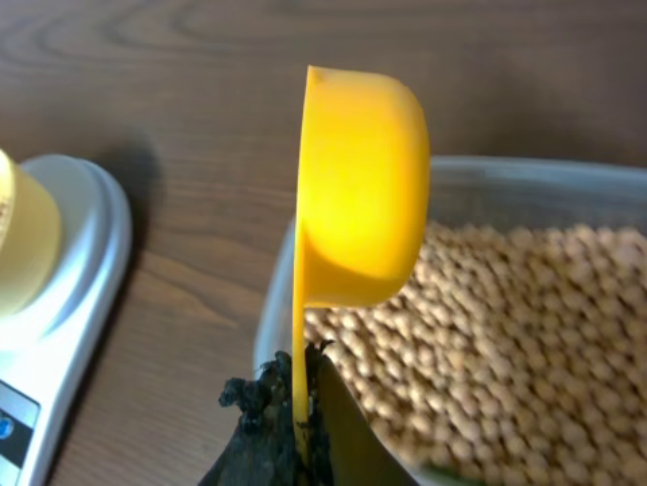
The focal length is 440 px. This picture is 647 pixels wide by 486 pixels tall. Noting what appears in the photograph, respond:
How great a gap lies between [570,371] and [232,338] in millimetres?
166

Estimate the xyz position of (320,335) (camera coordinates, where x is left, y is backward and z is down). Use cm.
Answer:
(0.2, -17.3, 3.6)

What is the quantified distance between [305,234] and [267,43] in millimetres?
275

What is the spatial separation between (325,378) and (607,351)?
4.65 inches

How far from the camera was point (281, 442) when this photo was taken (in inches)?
2.45

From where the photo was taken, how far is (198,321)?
0.852 feet

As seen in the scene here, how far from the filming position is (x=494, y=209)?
0.17 metres

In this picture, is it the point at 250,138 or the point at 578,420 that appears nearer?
the point at 578,420

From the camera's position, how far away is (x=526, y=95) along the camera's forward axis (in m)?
0.24

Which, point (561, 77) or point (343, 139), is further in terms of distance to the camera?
point (561, 77)

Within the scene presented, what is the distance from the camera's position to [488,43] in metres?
0.26

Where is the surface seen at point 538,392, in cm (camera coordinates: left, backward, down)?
(-7.2, -15.3, 5.0)

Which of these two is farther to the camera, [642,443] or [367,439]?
[642,443]

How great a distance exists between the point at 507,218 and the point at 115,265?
0.757 feet

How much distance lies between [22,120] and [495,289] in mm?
457

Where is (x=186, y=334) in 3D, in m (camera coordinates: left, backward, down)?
(0.083, -0.260, 0.055)

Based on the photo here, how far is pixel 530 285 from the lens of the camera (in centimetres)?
16.9

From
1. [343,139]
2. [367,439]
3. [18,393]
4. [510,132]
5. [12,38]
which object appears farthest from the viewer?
[12,38]

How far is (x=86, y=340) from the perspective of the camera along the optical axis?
26.3 cm

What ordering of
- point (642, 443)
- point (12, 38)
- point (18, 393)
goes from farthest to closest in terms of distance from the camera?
point (12, 38) > point (18, 393) > point (642, 443)

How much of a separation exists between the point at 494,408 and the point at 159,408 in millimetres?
184

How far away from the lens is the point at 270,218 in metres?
0.27

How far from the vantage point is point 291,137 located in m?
0.29
